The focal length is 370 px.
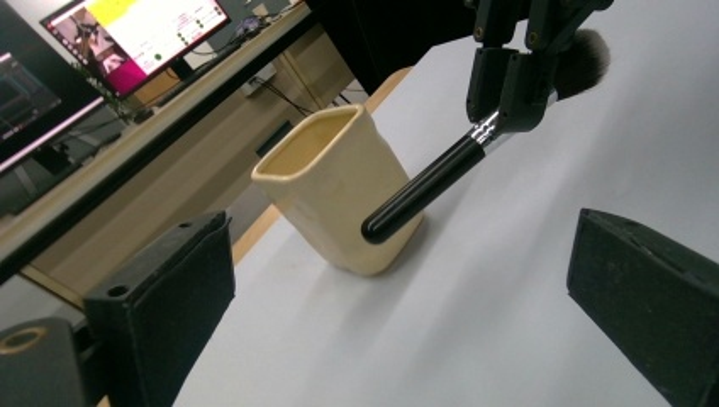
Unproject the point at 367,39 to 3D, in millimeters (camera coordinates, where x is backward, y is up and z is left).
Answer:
(-1423, 633, -26)

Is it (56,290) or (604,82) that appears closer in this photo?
(604,82)

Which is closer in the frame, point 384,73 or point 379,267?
point 379,267

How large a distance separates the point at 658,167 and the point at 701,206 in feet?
0.130

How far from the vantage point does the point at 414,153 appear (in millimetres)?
397

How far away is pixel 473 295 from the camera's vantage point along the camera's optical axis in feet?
0.756

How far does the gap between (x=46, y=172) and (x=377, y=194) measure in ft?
6.428

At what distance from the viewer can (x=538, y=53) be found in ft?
0.549

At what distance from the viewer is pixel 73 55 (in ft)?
4.629

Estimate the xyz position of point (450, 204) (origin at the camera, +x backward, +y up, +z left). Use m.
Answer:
(-0.307, -0.001, -0.075)

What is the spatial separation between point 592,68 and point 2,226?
1581 mm

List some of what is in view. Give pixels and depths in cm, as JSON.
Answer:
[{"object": "makeup brush", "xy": [441, 175], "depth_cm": 19.6}]

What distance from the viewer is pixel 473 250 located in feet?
0.844

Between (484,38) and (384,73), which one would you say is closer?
(484,38)

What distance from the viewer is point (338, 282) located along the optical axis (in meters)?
0.310

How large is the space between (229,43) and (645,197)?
6.065ft

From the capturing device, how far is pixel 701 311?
0.061 m

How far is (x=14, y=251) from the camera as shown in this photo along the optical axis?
84.2cm
